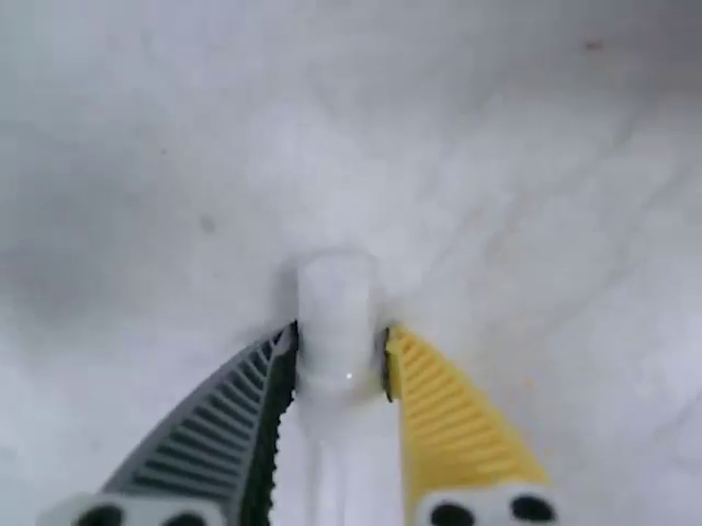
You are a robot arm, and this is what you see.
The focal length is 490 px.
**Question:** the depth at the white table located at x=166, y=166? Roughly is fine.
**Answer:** ~12 cm

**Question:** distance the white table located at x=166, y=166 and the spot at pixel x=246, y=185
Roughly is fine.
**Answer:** ~2 cm

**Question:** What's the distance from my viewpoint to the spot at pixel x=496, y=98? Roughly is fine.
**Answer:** ~11 cm

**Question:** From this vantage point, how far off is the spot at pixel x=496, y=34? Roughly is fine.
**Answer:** ~11 cm

